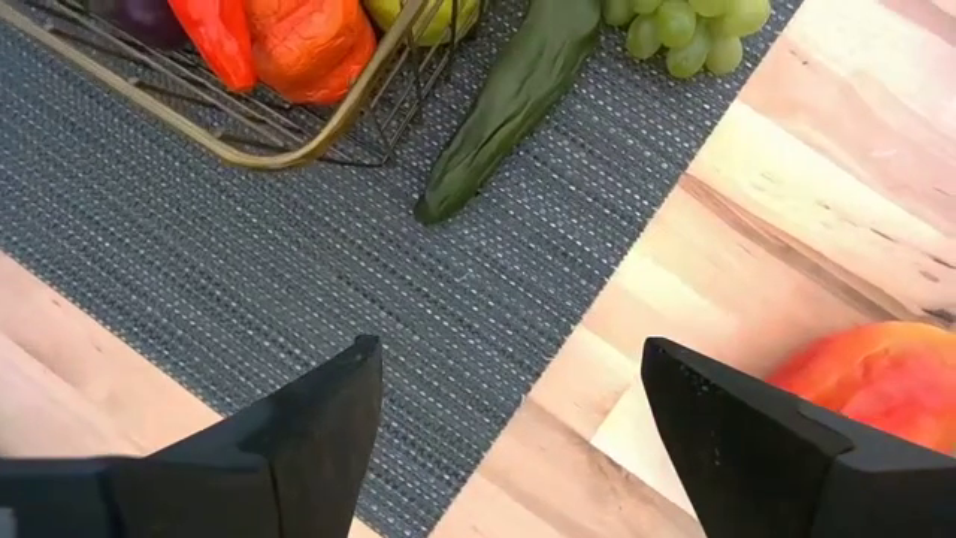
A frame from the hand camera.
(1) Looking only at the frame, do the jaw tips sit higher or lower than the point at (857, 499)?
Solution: higher
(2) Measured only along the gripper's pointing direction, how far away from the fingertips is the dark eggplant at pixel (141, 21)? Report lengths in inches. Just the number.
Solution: 4.2
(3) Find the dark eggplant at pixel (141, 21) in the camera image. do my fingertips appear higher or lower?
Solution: lower
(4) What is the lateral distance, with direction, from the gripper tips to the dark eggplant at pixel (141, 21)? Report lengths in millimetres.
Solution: left by 136
